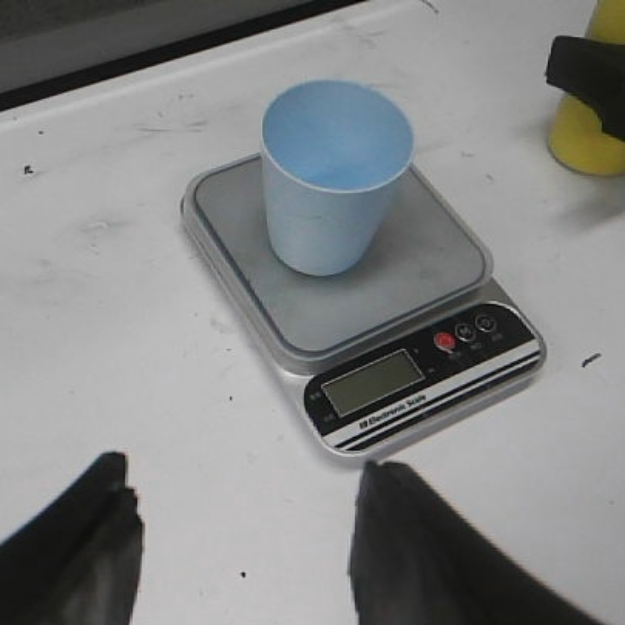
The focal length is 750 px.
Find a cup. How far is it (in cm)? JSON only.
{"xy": [337, 138], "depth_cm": 40.5}
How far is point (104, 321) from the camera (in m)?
0.445
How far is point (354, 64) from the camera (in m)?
0.584
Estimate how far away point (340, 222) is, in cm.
37.3
